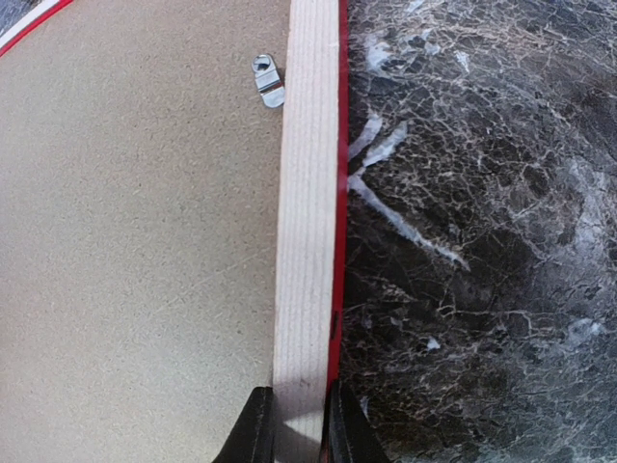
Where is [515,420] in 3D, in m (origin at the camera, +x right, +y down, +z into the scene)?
(0.073, 0.064, 0.083)

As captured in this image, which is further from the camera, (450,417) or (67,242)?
(67,242)

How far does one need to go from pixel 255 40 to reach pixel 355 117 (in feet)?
0.16

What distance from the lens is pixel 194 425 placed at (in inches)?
4.16

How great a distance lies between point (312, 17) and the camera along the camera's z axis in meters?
0.09

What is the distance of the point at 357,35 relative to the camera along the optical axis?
10.5 cm

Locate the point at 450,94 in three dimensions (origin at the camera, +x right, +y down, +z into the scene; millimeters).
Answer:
(50, -46, 95)

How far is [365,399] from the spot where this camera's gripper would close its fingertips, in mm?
23

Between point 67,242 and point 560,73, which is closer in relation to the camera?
point 560,73

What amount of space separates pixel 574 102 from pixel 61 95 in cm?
23.0

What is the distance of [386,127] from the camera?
0.332 feet

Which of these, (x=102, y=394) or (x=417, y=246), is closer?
(x=417, y=246)

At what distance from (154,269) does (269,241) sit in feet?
0.15

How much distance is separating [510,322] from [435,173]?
5.4 centimetres

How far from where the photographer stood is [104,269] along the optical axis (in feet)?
0.39

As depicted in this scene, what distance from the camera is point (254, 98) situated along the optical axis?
0.11 m

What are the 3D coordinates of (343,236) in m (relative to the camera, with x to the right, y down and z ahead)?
(0.013, 0.001, 0.099)

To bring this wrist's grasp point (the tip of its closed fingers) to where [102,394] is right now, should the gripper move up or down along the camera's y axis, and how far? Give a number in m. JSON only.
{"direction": "down", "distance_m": 0.021}

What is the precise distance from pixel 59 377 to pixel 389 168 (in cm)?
17.9

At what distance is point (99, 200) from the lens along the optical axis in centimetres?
12.1

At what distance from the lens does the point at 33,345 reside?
132mm

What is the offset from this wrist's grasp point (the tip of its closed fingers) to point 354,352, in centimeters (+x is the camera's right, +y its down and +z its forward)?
(1.7, -1.3, 0.8)

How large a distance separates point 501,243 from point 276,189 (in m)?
0.07

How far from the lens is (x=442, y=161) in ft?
0.31

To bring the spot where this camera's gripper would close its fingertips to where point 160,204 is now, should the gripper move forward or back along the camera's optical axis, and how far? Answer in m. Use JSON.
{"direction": "forward", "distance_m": 0.019}
